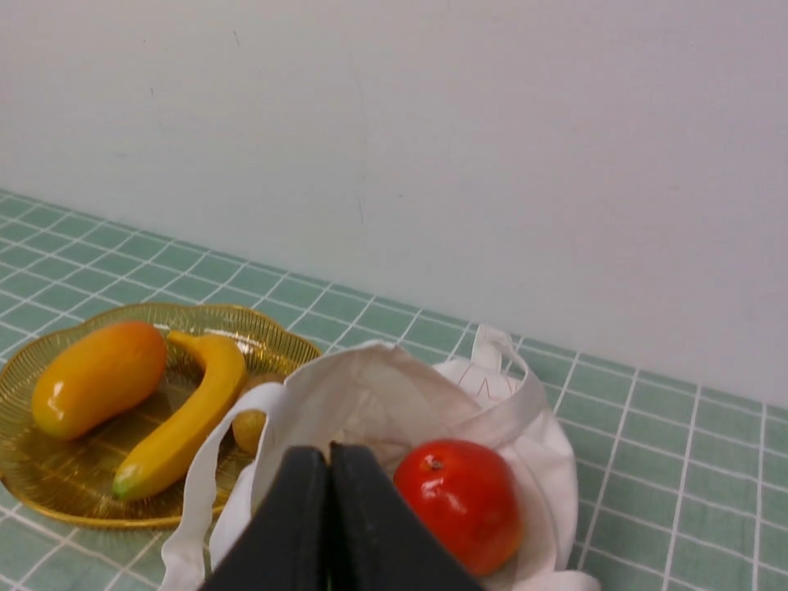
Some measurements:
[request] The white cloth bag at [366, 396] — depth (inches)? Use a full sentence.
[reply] Looking through the camera, the white cloth bag at [366, 396] is about 19.4in away.
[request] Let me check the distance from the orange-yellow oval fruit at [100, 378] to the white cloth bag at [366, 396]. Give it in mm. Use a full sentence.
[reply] The orange-yellow oval fruit at [100, 378] and the white cloth bag at [366, 396] sit about 193mm from each other.
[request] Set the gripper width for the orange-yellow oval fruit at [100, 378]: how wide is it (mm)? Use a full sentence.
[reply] From the image, the width of the orange-yellow oval fruit at [100, 378] is estimated at 61mm.
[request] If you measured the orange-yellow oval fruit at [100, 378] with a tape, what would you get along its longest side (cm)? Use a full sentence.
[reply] The object referred to as the orange-yellow oval fruit at [100, 378] is roughly 10.8cm long.
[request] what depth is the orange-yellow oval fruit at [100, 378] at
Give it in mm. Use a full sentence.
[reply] Measured from the camera, the orange-yellow oval fruit at [100, 378] is 536mm away.
